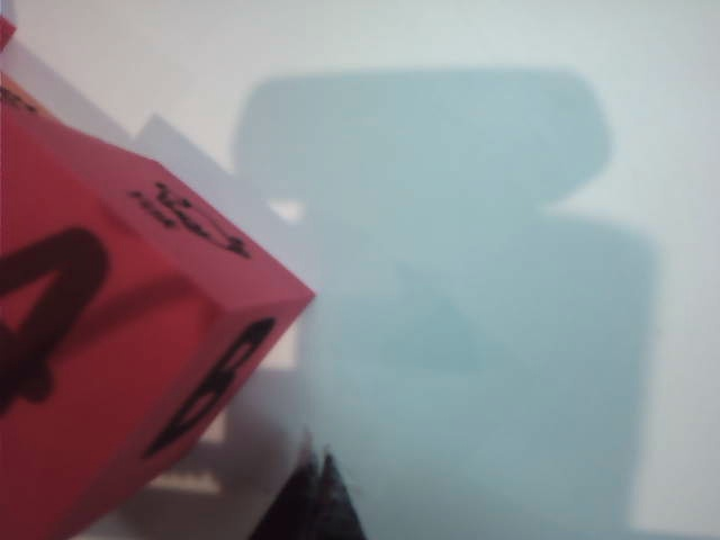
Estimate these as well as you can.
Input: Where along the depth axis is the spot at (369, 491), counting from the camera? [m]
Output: 0.12
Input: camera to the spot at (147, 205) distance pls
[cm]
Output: 8
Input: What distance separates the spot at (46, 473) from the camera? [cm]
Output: 7
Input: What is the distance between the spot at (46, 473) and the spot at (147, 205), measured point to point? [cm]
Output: 4
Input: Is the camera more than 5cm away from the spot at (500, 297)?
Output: yes
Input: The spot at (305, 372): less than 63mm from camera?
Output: no
